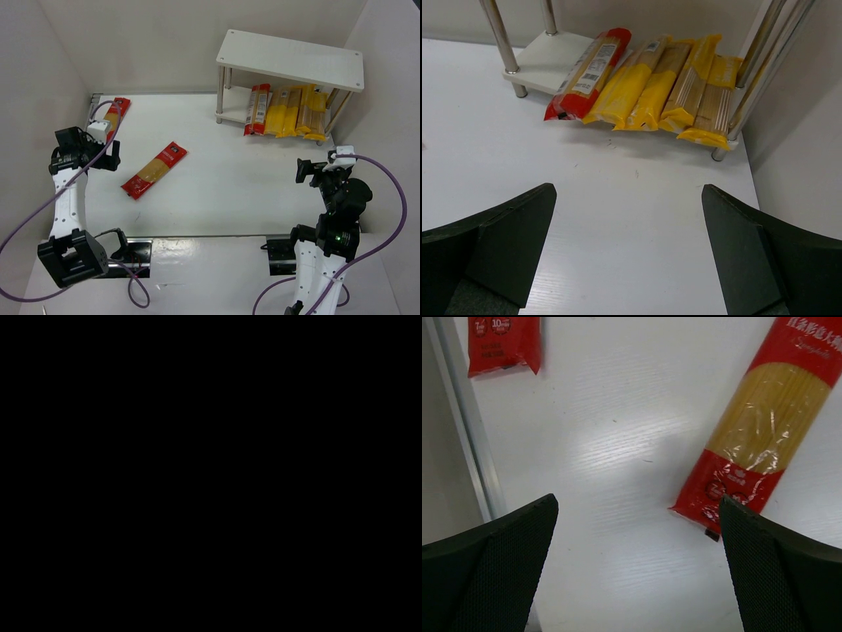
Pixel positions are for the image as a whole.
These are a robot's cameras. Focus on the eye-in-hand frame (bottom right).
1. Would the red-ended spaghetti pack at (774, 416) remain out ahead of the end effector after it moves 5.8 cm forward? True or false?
true
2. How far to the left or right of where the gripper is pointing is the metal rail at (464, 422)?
20.7 cm to the left
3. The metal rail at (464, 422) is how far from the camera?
approximately 31.6 cm
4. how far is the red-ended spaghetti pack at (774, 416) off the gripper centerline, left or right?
12.7 cm to the right
